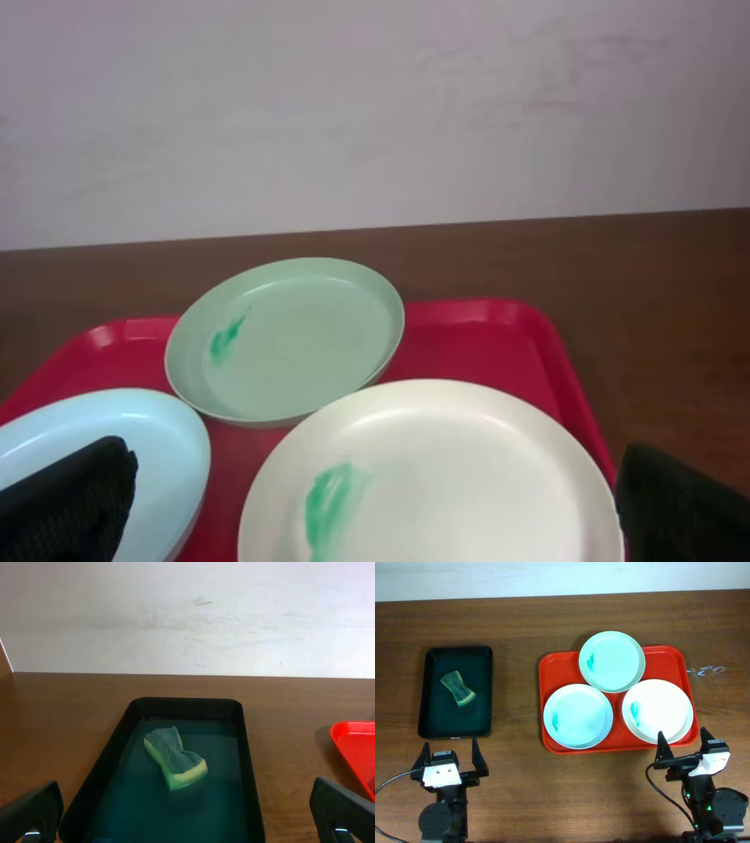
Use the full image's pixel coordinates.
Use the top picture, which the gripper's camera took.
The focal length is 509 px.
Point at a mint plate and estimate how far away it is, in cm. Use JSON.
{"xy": [287, 337], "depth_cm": 42.6}
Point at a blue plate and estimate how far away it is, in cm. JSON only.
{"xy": [26, 453], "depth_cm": 33.1}
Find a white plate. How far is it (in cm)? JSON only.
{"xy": [433, 478], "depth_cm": 28.4}
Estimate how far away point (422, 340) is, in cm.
40.5
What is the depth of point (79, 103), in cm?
56.9
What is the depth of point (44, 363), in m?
0.43
